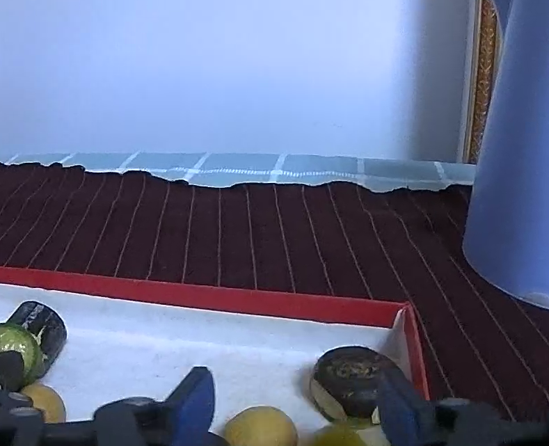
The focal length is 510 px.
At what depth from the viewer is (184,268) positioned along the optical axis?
36.6 centimetres

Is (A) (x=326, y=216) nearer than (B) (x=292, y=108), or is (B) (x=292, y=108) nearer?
(A) (x=326, y=216)

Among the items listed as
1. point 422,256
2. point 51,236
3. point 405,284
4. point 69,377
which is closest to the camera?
point 69,377

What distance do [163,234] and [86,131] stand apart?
60.3 centimetres

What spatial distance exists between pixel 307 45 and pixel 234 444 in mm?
686

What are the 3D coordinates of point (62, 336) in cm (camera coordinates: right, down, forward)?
(-11.5, 5.9, 25.8)

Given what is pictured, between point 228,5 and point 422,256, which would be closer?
point 422,256

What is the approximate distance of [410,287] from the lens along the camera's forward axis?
0.34m

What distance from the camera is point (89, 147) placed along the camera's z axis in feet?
3.07

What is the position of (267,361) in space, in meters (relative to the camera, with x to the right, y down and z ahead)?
(-0.004, 0.073, 0.267)

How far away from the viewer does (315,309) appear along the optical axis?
10.53 inches

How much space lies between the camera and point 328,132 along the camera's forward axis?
0.82 m

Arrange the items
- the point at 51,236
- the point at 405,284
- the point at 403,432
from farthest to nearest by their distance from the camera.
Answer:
the point at 51,236 > the point at 405,284 > the point at 403,432

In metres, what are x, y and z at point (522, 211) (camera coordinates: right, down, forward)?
(0.163, -0.009, 0.316)

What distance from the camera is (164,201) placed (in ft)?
1.55

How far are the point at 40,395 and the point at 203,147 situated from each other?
2.305 ft

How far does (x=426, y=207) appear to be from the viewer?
461mm

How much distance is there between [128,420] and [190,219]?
1.163ft

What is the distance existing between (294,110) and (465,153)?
285 millimetres

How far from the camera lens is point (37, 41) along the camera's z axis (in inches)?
34.41

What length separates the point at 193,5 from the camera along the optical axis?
78.6cm

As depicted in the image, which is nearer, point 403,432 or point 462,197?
point 403,432

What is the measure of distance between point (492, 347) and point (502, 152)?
0.14m
